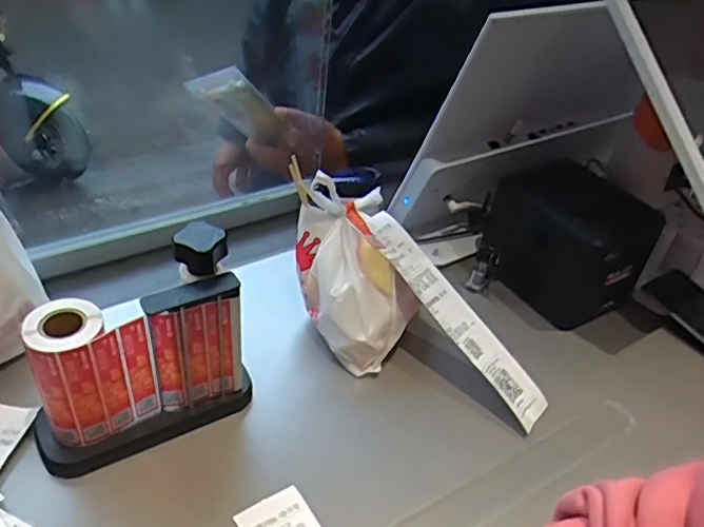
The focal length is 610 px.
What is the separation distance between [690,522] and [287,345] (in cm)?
41.9

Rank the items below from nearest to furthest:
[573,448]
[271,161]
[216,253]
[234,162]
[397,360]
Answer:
1. [216,253]
2. [573,448]
3. [397,360]
4. [271,161]
5. [234,162]

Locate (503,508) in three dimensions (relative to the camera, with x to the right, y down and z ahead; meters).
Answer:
(0.130, 0.211, 0.528)

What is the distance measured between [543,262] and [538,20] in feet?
0.843

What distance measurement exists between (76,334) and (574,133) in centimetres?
63.1

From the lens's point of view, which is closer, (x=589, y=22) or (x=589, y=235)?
(x=589, y=22)

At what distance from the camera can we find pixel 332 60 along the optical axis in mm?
945

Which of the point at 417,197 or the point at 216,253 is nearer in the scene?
the point at 216,253

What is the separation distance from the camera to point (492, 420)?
59.1cm

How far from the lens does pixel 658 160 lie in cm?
73.6

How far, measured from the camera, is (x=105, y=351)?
1.505 feet

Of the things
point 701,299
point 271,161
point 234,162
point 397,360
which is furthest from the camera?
point 234,162

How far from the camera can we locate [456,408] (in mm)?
598

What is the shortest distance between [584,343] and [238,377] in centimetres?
38.4

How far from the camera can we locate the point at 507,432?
0.579m

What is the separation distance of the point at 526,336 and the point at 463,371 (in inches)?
4.49

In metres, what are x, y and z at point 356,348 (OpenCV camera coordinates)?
(0.005, 0.083, 0.601)

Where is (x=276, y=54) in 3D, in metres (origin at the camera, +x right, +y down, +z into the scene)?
(-0.133, -0.370, 1.087)

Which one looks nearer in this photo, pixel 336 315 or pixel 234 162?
pixel 336 315

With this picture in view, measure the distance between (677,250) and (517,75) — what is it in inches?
11.67

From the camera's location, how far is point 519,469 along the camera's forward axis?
1.804ft

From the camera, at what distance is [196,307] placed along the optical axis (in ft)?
1.582

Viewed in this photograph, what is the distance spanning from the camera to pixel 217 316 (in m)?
0.495
